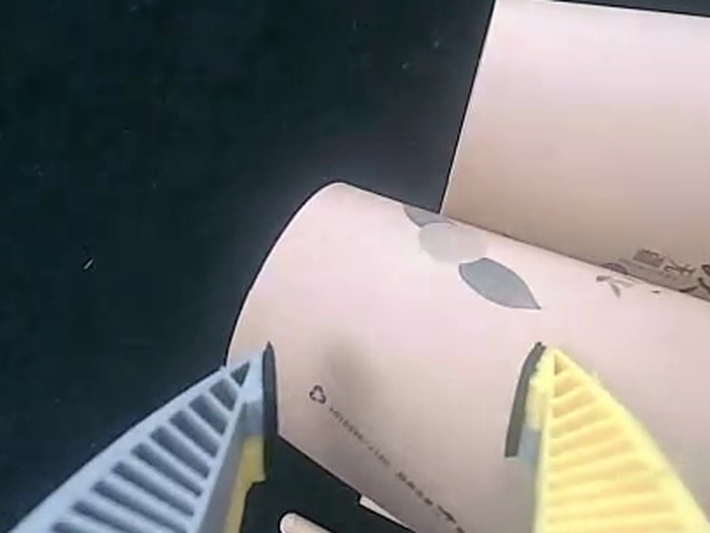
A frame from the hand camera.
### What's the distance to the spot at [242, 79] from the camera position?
Close to 21.0 centimetres.

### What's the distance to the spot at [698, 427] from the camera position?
Close to 12.7 centimetres.

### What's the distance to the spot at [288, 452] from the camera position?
Close to 19.2 centimetres.

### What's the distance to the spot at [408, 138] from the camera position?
Close to 20.9 centimetres.

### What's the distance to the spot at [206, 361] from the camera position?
Close to 19.4 centimetres.

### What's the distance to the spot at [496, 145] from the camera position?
Close to 16.2 centimetres.

